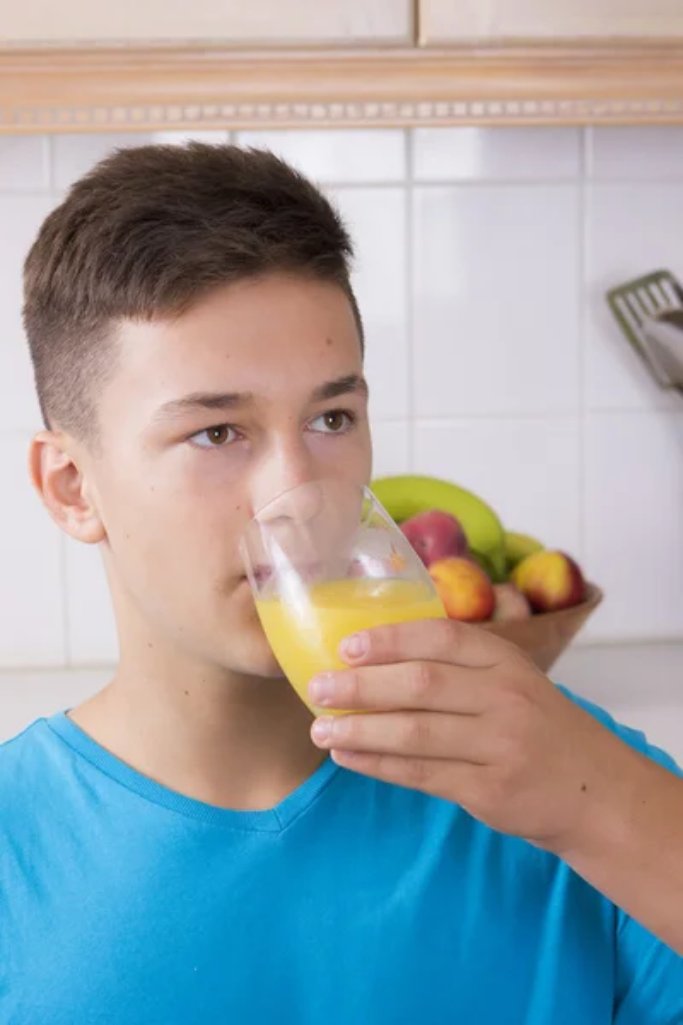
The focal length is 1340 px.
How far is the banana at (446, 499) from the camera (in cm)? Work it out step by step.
Opposite edges: (371, 482), (506, 560)
Physical size ≈ 18.4 cm
Apparent size = √((506 − 371)² + (560 − 482)²) = 156 px
Distance = focal length × physical size / apparent size = 1340 × 18.4 / 156 = 158.1 cm
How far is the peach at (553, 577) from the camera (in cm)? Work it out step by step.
Opposite edges: (511, 581), (585, 581)
Physical size ≈ 8.1 cm
Apparent size = 585 − 511 = 74 px
Distance = focal length × physical size / apparent size = 1340 × 8.1 / 74 = 146.7 cm
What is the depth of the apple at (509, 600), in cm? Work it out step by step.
Opposite edges: (493, 614), (531, 614)
Physical size ≈ 4.0 cm
Apparent size = 531 − 493 = 38 px
Distance = focal length × physical size / apparent size = 1340 × 4.0 / 38 = 141.1 cm
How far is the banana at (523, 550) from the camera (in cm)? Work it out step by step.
Opposite edges: (511, 530), (511, 571)
Physical size ≈ 4.9 cm
Apparent size = 571 − 530 = 41 px
Distance = focal length × physical size / apparent size = 1340 × 4.9 / 41 = 160.1 cm
